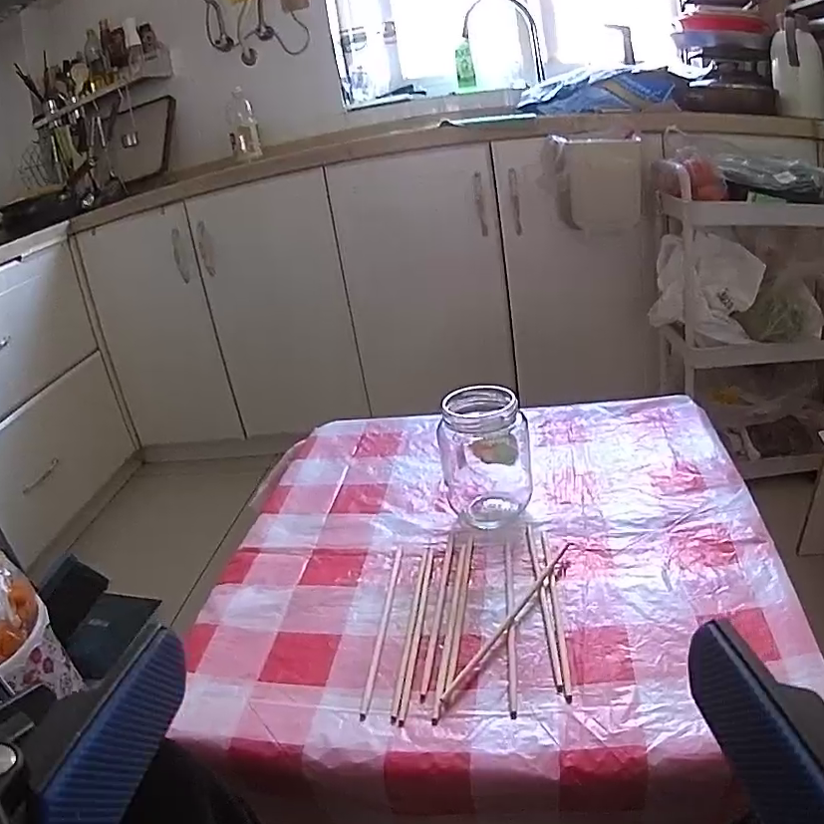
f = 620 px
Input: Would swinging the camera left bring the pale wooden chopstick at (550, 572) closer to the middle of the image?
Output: no
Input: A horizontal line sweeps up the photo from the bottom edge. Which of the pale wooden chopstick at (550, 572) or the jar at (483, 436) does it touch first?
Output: the pale wooden chopstick
